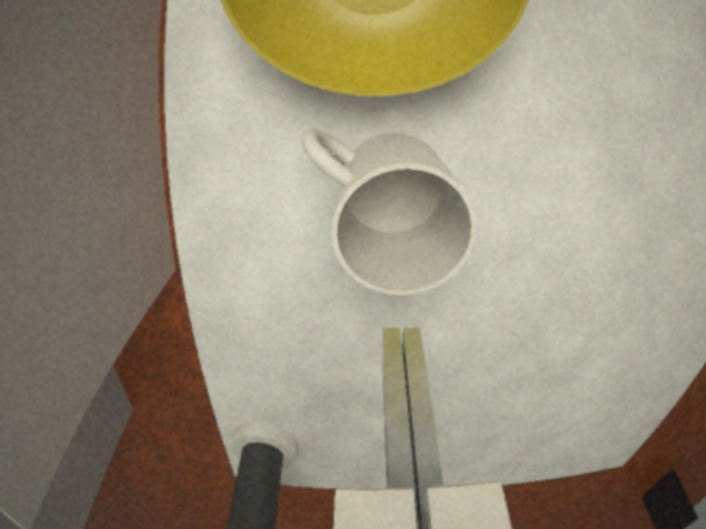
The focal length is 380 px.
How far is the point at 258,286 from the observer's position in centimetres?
33.9

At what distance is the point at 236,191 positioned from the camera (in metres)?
0.294

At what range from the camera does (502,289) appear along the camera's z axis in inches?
13.27

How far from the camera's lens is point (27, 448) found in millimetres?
406

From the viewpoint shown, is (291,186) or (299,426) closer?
(291,186)

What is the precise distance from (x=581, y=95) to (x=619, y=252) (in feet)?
0.531

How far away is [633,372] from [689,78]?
37.2cm

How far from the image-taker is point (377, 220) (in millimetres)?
301

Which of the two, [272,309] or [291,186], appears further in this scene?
[272,309]

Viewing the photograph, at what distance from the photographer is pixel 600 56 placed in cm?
22.7

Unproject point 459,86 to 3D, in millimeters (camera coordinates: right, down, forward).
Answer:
(75, -130, 250)

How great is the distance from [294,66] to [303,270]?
174 millimetres

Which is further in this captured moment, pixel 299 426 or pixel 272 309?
pixel 299 426

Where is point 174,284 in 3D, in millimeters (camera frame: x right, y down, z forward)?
(-543, 57, 1080)

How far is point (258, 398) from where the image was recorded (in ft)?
1.369

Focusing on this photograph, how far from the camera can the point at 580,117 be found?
9.99 inches

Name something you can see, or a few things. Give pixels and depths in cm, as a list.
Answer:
- mug (395, 211): 29.7 cm

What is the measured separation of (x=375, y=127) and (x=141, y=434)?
184.7cm
